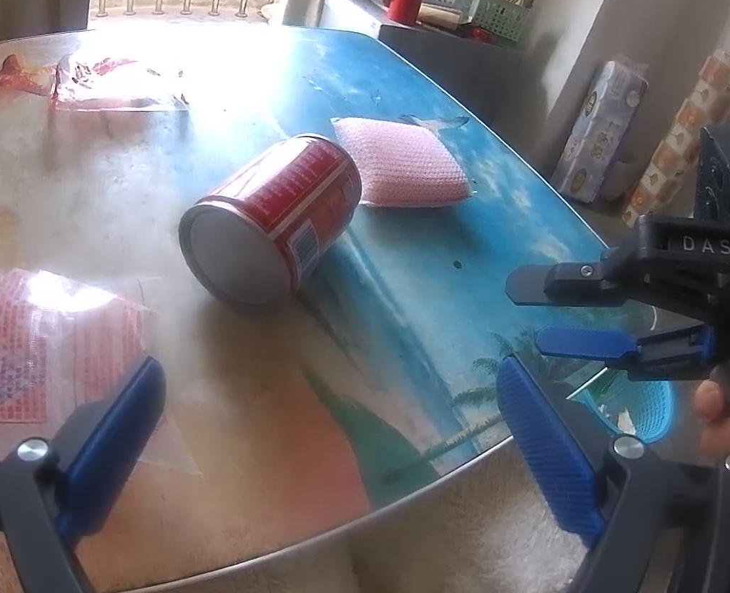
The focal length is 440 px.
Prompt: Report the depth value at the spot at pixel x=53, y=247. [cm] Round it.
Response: ~20 cm

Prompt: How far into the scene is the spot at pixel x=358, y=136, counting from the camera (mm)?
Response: ~311 mm

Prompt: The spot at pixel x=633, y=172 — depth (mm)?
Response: ~1458 mm

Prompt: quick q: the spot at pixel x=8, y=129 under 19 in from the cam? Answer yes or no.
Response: yes

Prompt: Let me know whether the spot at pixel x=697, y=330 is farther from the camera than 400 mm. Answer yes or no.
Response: no

